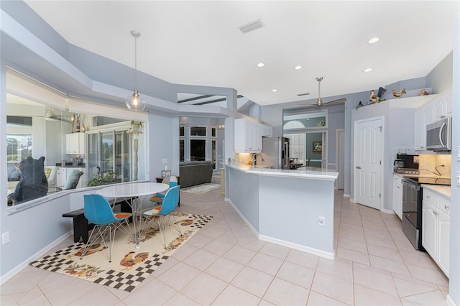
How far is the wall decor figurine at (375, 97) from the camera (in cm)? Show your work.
Edge pixels: (373, 90), (373, 103)
Actual span: about 33.2 cm
Apparent span = 103 - 90 = 13 px
Focal length: about 190 px
Distance from the camera = focal length * actual span / apparent span = 190 * 33.2 / 13 = 485.2 cm
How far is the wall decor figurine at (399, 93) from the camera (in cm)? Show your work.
Edge pixels: (392, 94), (406, 92)
Actual span: about 32.2 cm
Apparent span = sqrt((406 - 392)^2 + (94 - 92)^2) = 14 px
Distance from the camera = focal length * actual span / apparent span = 190 * 32.2 / 14 = 437.0 cm
